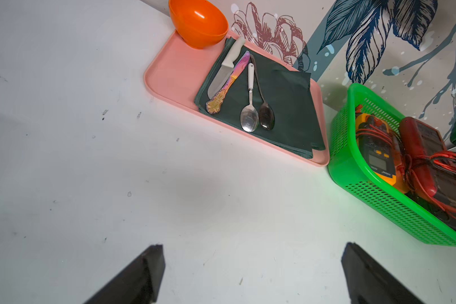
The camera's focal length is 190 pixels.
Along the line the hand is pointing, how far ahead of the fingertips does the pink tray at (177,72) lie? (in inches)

About 12 in along the axis.

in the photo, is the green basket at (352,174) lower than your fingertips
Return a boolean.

False.

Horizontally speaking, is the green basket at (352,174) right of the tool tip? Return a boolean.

True

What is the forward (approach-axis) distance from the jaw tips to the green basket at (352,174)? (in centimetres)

The green basket at (352,174) is 23 cm ahead.

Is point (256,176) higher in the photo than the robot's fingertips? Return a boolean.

True.

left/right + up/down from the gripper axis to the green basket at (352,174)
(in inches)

It's 7 in to the right and 5 in down.

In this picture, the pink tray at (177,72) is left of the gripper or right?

I'm going with left.

